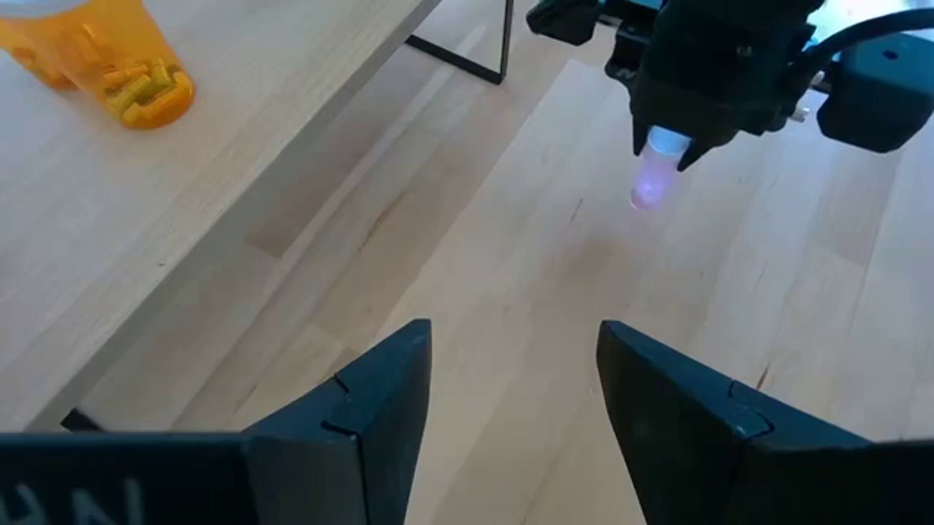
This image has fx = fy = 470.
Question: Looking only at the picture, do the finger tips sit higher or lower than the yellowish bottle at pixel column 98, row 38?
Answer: lower

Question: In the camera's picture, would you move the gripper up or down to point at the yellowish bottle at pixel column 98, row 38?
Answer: up

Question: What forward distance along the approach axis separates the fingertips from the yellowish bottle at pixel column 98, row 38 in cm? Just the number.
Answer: 10.6

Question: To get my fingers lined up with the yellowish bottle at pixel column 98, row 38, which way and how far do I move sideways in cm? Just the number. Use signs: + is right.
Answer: -15.7

